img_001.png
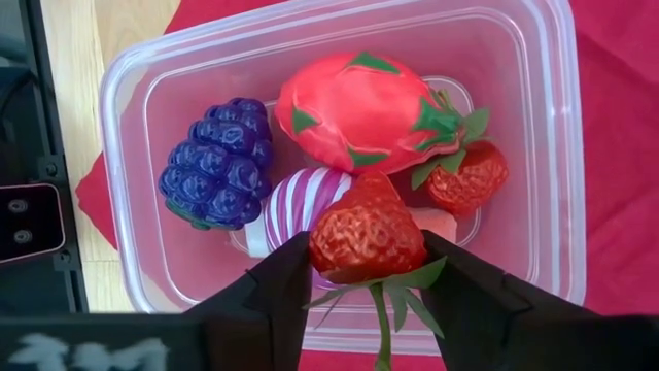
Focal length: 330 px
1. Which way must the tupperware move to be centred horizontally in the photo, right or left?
left
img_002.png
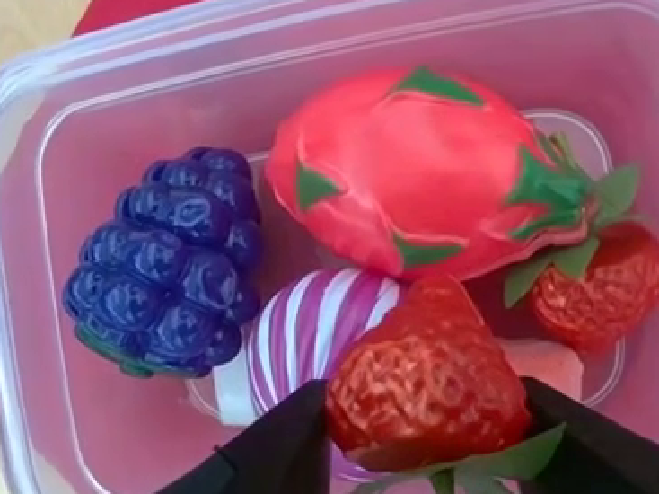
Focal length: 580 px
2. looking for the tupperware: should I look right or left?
right
